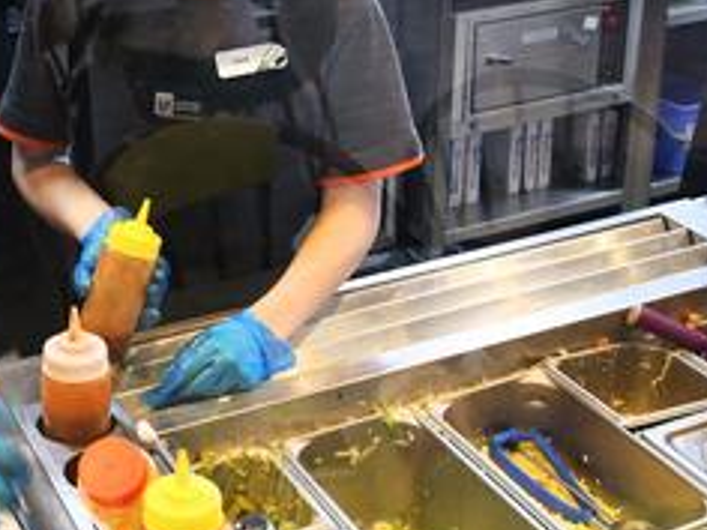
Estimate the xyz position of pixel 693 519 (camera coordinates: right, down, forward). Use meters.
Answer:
(0.35, 0.26, 1.36)

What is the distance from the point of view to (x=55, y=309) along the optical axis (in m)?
2.05

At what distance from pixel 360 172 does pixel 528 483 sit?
543 mm

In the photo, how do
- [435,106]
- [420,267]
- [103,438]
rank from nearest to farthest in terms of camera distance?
[103,438] → [420,267] → [435,106]

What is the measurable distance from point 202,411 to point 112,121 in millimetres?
581

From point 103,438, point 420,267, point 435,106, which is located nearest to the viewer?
point 103,438

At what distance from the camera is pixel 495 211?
3.80 m

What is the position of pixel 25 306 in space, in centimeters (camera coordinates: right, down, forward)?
(-63, 8, 228)

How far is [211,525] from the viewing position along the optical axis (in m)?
1.07

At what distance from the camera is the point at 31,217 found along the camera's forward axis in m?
2.03

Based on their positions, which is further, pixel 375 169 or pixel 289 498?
pixel 375 169

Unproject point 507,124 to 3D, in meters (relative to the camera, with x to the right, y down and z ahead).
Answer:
(0.45, -0.42, 3.69)

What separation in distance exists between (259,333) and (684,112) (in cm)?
266

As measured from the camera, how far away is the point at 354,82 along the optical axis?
176 centimetres

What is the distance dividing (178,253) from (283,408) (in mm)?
510

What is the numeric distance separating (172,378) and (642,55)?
9.20ft

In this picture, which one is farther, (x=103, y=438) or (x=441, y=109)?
(x=441, y=109)

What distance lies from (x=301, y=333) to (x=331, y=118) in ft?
1.21

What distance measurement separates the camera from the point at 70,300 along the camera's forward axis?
1.78 m

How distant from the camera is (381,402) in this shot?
1500mm

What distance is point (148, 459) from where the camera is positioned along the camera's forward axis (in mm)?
1247

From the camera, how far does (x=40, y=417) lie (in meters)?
1.34
